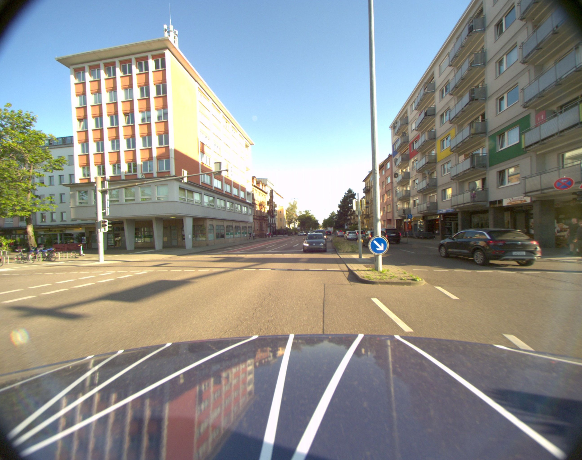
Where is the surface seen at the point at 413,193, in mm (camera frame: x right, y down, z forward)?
(18172, -5785, 30720)

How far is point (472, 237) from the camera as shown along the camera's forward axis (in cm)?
964

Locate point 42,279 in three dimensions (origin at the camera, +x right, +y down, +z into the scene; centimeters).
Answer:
(-1151, 217, 944)

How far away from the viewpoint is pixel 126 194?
77.2 feet

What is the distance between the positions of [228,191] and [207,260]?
24.7m

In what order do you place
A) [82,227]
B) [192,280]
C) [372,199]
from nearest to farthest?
[192,280] → [82,227] → [372,199]

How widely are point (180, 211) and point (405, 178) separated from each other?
31.8m

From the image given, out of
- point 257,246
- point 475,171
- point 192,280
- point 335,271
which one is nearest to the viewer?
point 192,280

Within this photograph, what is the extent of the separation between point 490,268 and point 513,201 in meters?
10.9

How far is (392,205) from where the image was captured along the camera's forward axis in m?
39.2

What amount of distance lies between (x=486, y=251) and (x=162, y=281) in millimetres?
12718

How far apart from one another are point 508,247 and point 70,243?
50.6m

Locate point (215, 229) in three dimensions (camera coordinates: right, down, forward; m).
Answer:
(-11.61, -0.43, 30.90)

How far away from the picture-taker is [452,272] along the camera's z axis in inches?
319

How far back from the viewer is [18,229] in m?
34.2

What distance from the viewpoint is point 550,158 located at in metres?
12.6

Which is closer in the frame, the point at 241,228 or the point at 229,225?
the point at 229,225

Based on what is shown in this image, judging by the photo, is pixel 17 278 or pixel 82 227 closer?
pixel 17 278

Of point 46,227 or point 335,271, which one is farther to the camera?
point 46,227

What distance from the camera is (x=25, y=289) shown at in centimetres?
731

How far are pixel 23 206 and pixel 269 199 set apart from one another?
4876cm

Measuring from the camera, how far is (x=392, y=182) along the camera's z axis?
1540 inches

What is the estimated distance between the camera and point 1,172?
58.2ft
